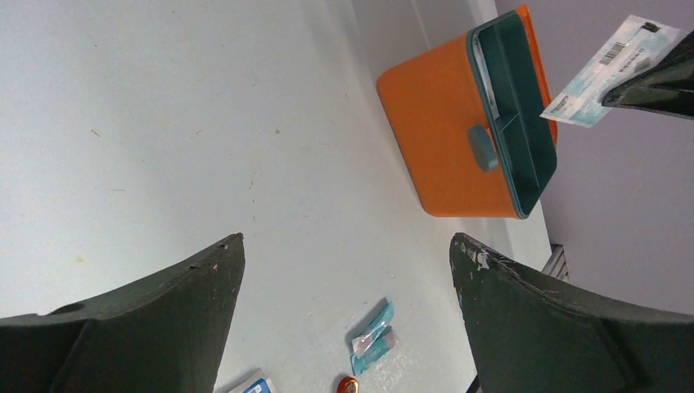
From the camera, how far is the spot at (250, 260)? Answer in cm. Reply in plain English. Answer: Looks like 30.9 centimetres.
From this vantage point, how far off is the spot at (287, 101)? Answer in cm. Reply in plain English. Answer: Roughly 34.6 centimetres from the viewpoint.
Estimate the distance that separates the spot at (621, 181) and the spot at (287, 101). Answer in cm. Reply in plain English. Answer: Roughly 71.1 centimetres in a straight line.
The spot at (176, 119) — depth? Answer in cm. Reply in plain English. Answer: 27.5 centimetres.
What's the as-the-crow-flies distance from the spot at (71, 17) to the spot at (176, 119)? Answer in cm. Reply in plain English. Answer: approx 8.9 centimetres
